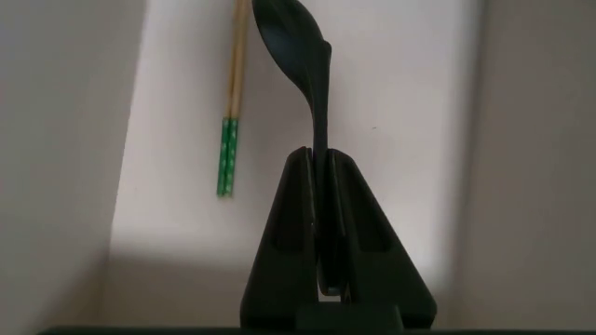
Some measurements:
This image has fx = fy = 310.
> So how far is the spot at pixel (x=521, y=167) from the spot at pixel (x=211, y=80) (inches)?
10.6 inches
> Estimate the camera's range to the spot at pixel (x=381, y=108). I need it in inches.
11.7 inches
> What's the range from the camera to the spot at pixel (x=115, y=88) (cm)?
25.2 centimetres
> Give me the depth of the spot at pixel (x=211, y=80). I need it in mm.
290 millimetres
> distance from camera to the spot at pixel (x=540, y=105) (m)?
0.210 metres
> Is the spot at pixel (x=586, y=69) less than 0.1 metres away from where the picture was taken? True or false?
false
